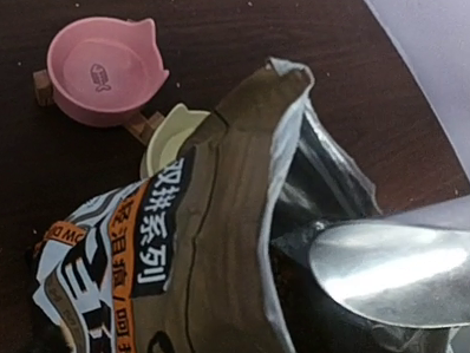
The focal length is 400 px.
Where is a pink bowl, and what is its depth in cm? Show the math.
Position in the image: (105, 70)
Edges: (52, 82), (161, 59)
Size in the image = √((161 − 52)² + (82 − 59)²) = 111 px
Physical size ≈ 12.2 cm
Depth = focal length × physical size / size in the image = 400 × 12.2 / 111 = 44.0 cm
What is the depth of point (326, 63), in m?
0.637
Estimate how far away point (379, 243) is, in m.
0.089
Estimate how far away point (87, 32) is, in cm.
43.6
